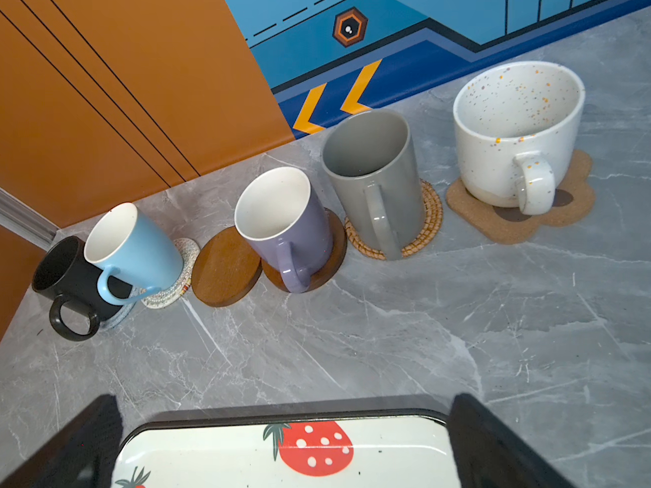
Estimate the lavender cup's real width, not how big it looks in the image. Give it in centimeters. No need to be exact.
8 cm
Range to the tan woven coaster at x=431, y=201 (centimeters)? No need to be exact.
37 cm
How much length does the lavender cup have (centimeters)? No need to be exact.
12 cm
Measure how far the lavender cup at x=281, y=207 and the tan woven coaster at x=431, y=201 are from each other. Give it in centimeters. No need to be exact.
17 cm
